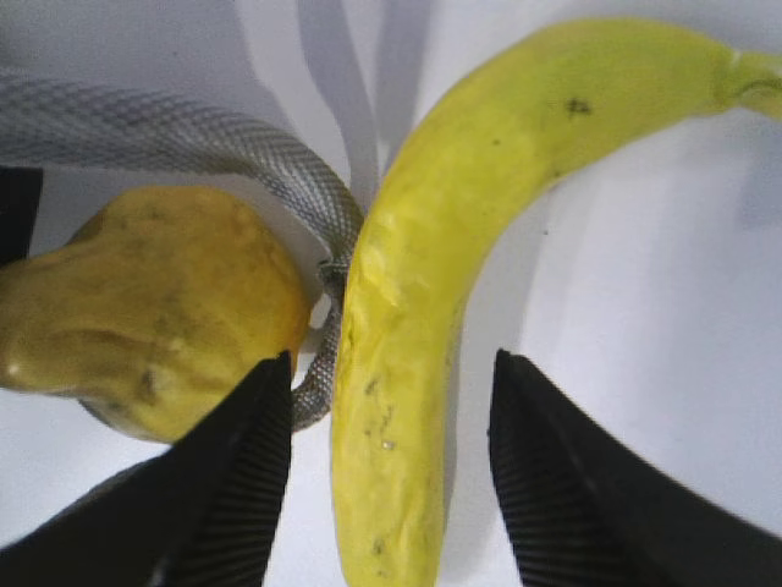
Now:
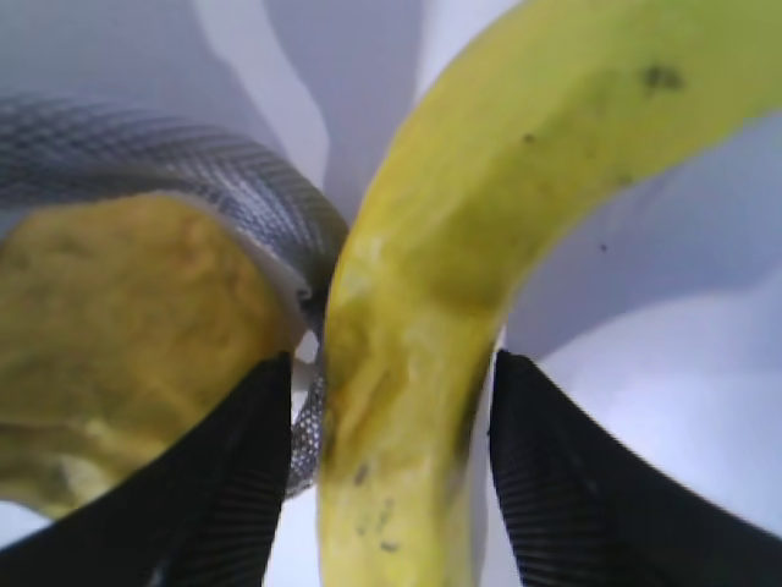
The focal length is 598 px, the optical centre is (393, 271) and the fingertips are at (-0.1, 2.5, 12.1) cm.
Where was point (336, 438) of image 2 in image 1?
[352, 359]
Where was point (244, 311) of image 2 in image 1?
[279, 271]
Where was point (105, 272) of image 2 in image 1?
[182, 234]
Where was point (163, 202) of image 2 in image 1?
[218, 190]
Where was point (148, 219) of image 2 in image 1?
[209, 200]
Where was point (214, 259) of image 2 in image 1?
[256, 235]
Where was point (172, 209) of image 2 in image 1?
[224, 196]
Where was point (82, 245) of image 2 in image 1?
[165, 214]
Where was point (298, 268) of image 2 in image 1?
[325, 239]
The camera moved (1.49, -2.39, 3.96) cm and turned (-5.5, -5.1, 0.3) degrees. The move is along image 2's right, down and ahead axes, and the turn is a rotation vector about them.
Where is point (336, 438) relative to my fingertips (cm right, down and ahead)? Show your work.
Same point in image 1: (352, 359)
Lens distortion: small
Corrected for the turn = (352, 359) rotated by (5.5, 5.1, -0.3) degrees = (406, 301)
Shift in y = 301 - 438 = -137 px
Pixels from centre = 301 - 271 = 30 px
Depth = (focal length * move down - pixels from centre * move ahead) / shift = (598 * (-2.39) - 30 * 3.96) / (-137) = (-1429.22 - 118.8) / (-137) = -1548.02 / (-137) = 11.3 cm
Right of the camera = (x - centre x) * depth / focal length = (336 - 393) * 11.3 / 598 = -1.1 cm
Down from the camera = (y - centre y) * depth / focal length = (438 - 271) * 11.3 / 598 = 3.2 cm
Offset = (right, down, depth) - fingertips = (-1.1, 3.2, 11.3) - (-0.1, 2.5, 12.1) = (-1.0, 0.7, -0.8) cm
Between the fingers? yes
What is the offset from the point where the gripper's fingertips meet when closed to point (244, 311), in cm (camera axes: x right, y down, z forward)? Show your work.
Same point in image 1: (279, 271)
Lens distortion: small
Corrected for the turn = (279, 271) rotated by (5.5, 5.1, -0.3) degrees = (333, 214)
Shift in y = 214 - 311 = -97 px
Pixels from centre = 214 - 271 = -57 px
Depth = (focal length * move down - pixels from centre * move ahead) / shift = (598 * (-2.39) - (-57) * 3.96) / (-97) = (-1429.22 - (-225.72)) / (-97) = -1203.5 / (-97) = 12.4 cm
Right of the camera = (x - centre x) * depth / focal length = (244 - 393) * 12.4 / 598 = -3.1 cm
Down from the camera = (y - centre y) * depth / focal length = (311 - 271) * 12.4 / 598 = 0.8 cm
Offset = (right, down, depth) - fingertips = (-3.1, 0.8, 12.4) - (-0.1, 2.5, 12.1) = (-3.0, -1.7, 0.3) cm
Between the fingers? maybe
